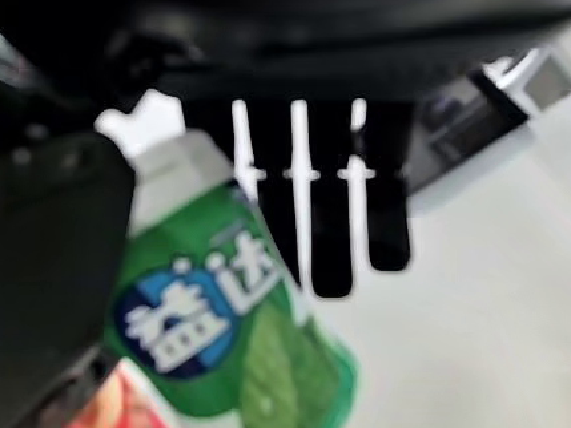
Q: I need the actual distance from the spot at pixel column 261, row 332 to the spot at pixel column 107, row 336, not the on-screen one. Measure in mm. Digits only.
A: 29
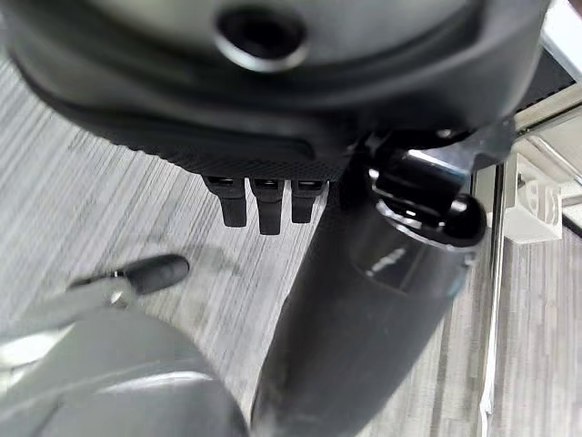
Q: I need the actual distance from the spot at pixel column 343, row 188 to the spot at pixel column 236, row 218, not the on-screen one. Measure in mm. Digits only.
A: 79
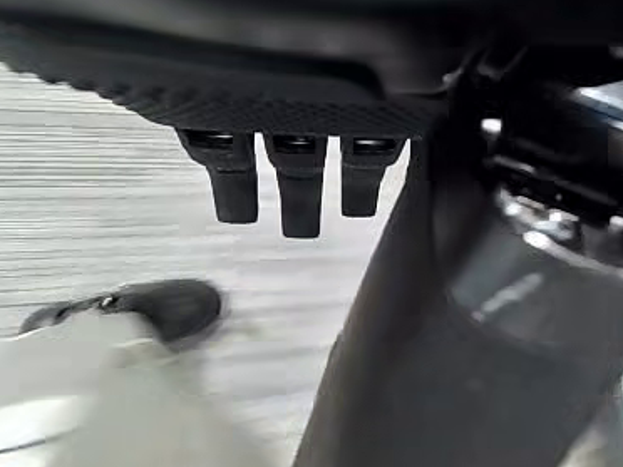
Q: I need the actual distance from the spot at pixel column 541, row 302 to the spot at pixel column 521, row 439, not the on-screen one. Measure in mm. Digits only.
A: 27
